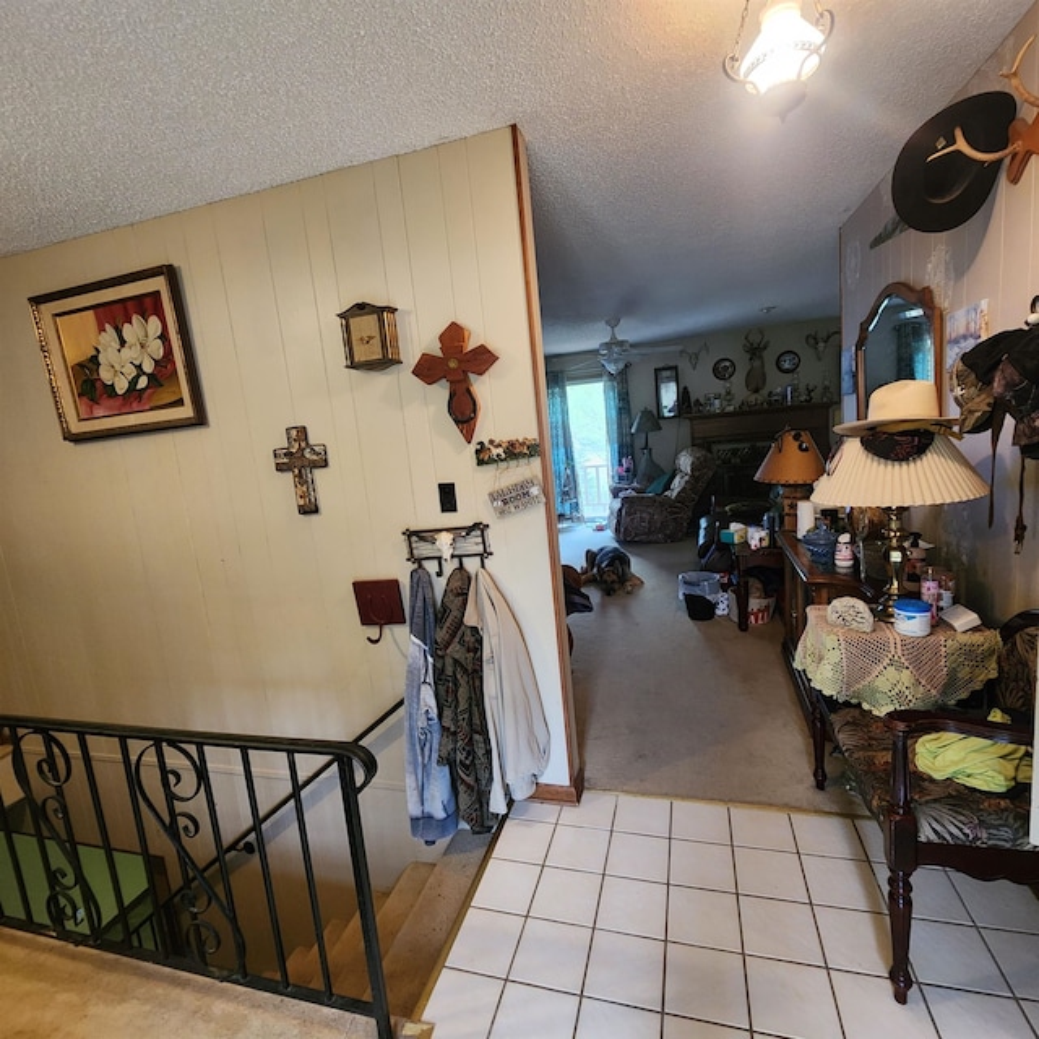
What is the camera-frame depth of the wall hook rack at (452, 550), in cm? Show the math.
Edges: (406, 556), (491, 548)
Actual size across the view ≈ 32.1 cm
Apparent size = sqrt((491 - 406)^2 + (556 - 548)^2) = 85 px
Focal length ≈ 530 px
Distance from the camera = focal length * actual size / apparent size = 530 * 32.1 / 85 = 200.2 cm
